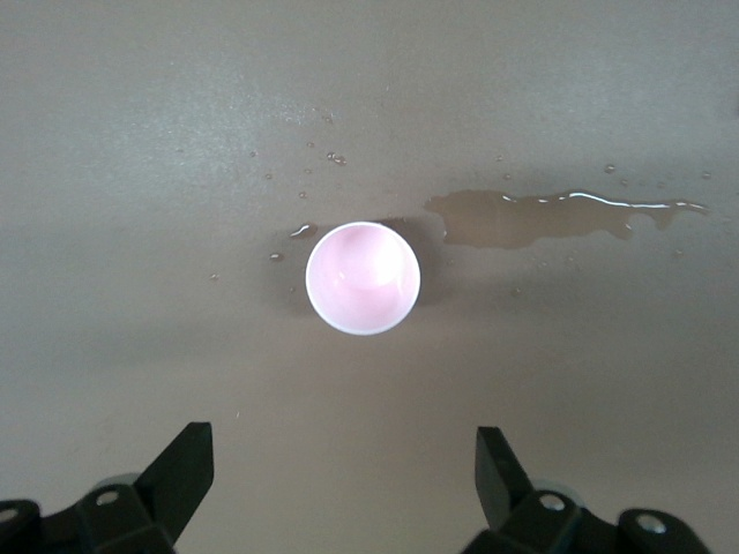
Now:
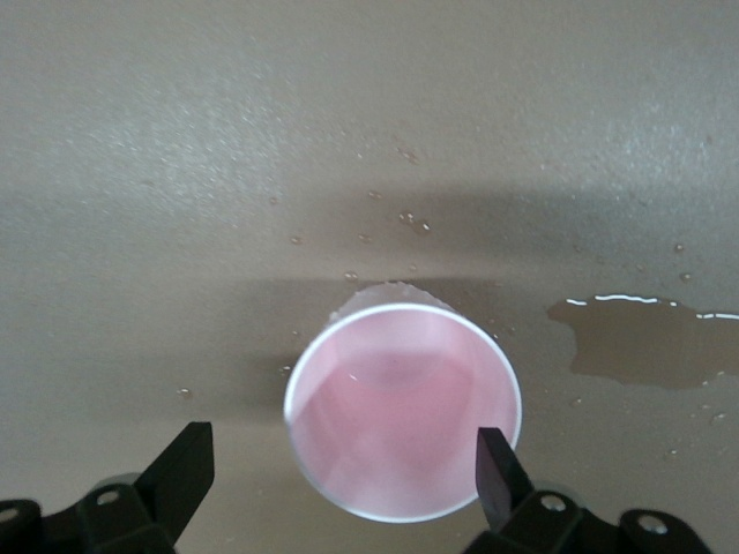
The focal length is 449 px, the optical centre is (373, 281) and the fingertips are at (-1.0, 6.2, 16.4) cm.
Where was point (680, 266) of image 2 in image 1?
[501, 169]
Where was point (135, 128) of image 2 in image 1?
[169, 119]
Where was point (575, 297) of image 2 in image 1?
[438, 194]
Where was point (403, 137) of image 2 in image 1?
[323, 109]
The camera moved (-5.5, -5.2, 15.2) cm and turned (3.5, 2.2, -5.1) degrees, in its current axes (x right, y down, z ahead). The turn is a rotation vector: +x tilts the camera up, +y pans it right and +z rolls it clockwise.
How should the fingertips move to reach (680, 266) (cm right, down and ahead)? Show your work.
In image 1: (501, 169)
Lens distortion: small
With the camera's turn undone = (501, 169) rotated by (-3.5, -2.2, 5.1) degrees = (489, 209)
Shift in x = 489 - 680 = -191 px
Pixels from centre = 489 - 373 = 116 px
Depth = (focal length * move right - pixels from centre * move ahead) / shift = (449 * (-5.5) - 116 * 15.2) / (-191) = (-2469.5 - 1763.2) / (-191) = -4232.7 / (-191) = 22.2 cm
Right of the camera: about 15.4 cm
Down from the camera: about -0.8 cm
Offset = (right, down, depth) - fingertips = (15.4, -0.8, 22.2) - (-1.0, 6.2, 16.4) = (16.4, -7.0, 5.8) cm
Would closing now pinch that exact spot? no
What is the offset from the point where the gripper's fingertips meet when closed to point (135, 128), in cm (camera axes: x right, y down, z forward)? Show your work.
In image 1: (169, 119)
Lens distortion: small
With the camera's turn undone = (169, 119) rotated by (-3.5, -2.2, 5.1) degrees = (167, 129)
Shift in x = 167 - 135 = 32 px
Pixels from centre = 167 - 373 = -206 px
Depth = (focal length * move right - pixels from centre * move ahead) / shift = (449 * (-5.5) - (-206) * 15.2) / 32 = (-2469.5 - (-3131.2)) / 32 = 661.7 / 32 = 20.7 cm
Right of the camera = (x - centre x) * depth / focal length = (135 - 373) * 20.7 / 449 = -11.0 cm
Down from the camera = (y - centre y) * depth / focal length = (128 - 281) * 20.7 / 449 = -7.1 cm
Offset = (right, down, depth) - fingertips = (-11.0, -7.1, 20.7) - (-1.0, 6.2, 16.4) = (-10.0, -13.3, 4.3) cm
Would closing now pinch that exact spot? no
